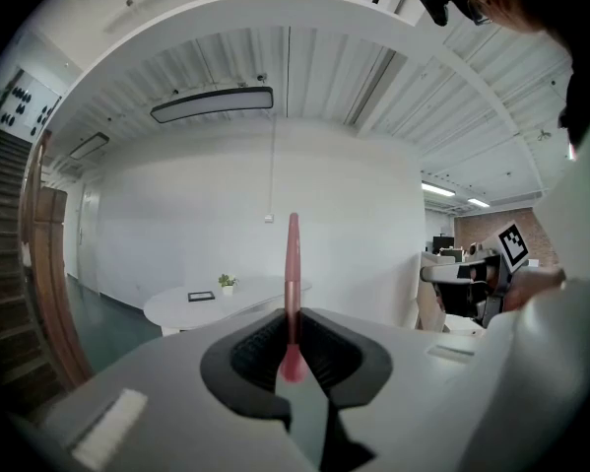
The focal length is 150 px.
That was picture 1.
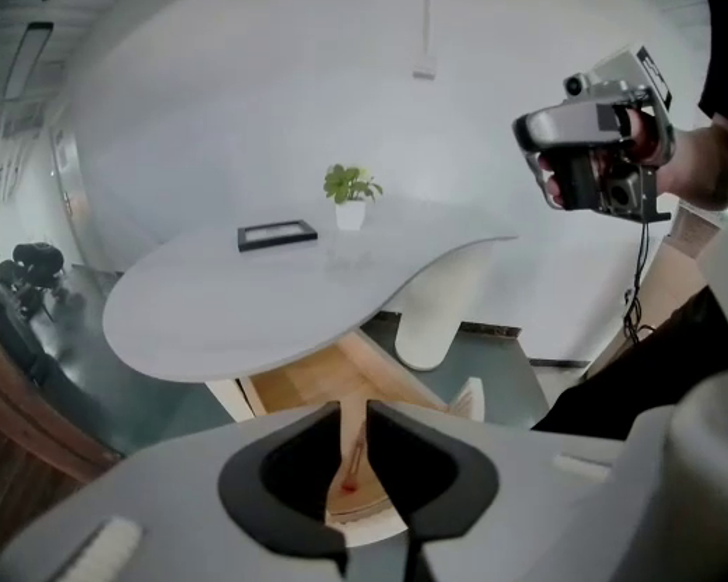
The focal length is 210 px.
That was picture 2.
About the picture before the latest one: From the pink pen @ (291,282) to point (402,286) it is two hundred ten centimetres.
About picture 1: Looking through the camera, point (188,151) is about one hundred forty-six centimetres away.
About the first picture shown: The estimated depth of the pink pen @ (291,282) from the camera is eleven centimetres.
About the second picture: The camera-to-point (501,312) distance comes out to one hundred twenty-two centimetres.
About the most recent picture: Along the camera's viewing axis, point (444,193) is ninety-three centimetres out.
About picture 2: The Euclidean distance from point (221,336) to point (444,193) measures one hundred four centimetres.
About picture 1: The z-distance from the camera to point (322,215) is one hundred fifty-four centimetres.
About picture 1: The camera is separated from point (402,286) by one hundred sixty centimetres.
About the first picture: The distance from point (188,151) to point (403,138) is two hundred ninety-six centimetres.
